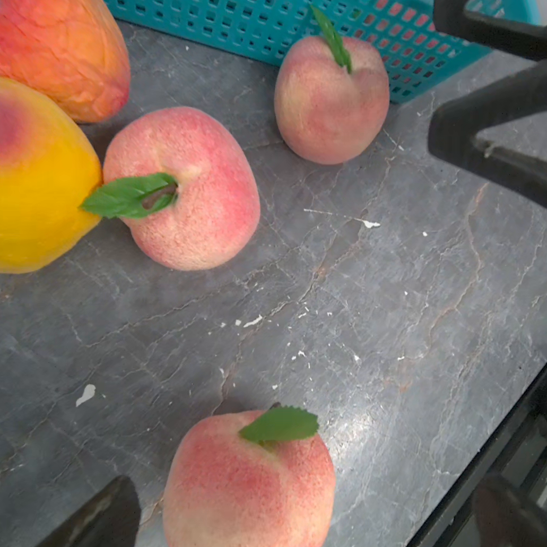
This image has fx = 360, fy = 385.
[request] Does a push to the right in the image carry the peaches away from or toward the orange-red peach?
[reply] Away from.
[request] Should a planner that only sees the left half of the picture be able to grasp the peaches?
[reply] Yes.
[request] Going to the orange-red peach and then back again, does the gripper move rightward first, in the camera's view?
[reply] No.
